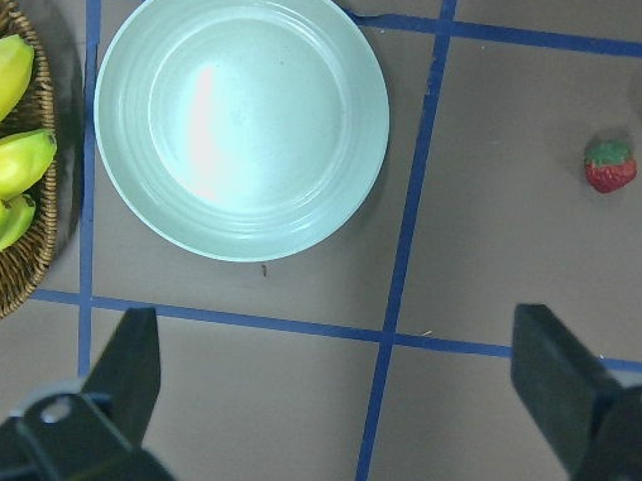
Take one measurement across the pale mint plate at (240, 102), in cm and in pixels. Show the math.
Actual size ≈ 19.6 cm
Edge pixels: (95, 114), (388, 114)
Apparent size = 388 − 95 = 293 px
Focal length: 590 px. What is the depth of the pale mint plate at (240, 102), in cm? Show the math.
Distance = focal length × actual size ÷ apparent size = 590 × 19.6 ÷ 293 = 39.5 cm
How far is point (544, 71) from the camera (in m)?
0.402
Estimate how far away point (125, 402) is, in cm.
11.7
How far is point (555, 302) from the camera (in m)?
0.450
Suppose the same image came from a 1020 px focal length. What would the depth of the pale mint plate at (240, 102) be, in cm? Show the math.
Distance = focal length × actual size ÷ apparent size = 1020 × 19.6 ÷ 293 = 68.2 cm
